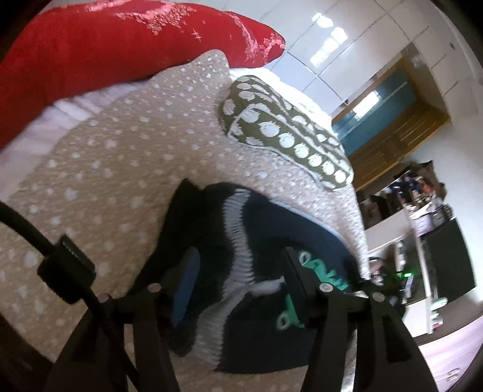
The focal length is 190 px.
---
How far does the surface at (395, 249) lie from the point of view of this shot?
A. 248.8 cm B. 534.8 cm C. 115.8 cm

C.

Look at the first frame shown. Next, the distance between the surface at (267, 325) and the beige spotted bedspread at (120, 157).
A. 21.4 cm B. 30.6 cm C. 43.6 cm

B.

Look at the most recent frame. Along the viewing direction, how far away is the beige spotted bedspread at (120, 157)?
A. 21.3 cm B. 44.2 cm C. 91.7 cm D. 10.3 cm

A.

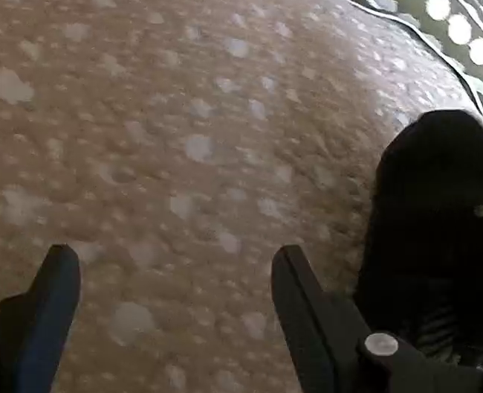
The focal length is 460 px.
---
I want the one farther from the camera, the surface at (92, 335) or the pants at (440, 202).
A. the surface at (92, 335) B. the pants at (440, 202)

B.

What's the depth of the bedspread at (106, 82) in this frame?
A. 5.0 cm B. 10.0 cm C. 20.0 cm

C.

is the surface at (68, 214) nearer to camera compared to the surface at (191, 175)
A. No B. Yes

B.

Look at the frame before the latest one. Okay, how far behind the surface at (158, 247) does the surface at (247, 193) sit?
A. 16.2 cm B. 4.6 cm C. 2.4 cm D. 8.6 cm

D.

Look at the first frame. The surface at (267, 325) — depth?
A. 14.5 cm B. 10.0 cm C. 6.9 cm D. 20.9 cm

D.

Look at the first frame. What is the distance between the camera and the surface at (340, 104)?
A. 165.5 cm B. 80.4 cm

A.

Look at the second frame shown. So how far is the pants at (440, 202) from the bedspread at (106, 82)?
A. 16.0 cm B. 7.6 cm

A.

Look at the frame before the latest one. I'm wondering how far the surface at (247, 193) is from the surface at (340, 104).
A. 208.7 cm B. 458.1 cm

A.

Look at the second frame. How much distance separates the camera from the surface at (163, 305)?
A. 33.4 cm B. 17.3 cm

B.

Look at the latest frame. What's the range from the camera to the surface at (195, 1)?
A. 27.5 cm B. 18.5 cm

A.

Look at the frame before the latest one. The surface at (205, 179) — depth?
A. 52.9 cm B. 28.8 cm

B.

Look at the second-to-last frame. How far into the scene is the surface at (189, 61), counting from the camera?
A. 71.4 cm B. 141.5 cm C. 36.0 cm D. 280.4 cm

C.

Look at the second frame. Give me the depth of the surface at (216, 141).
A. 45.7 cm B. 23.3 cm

B.

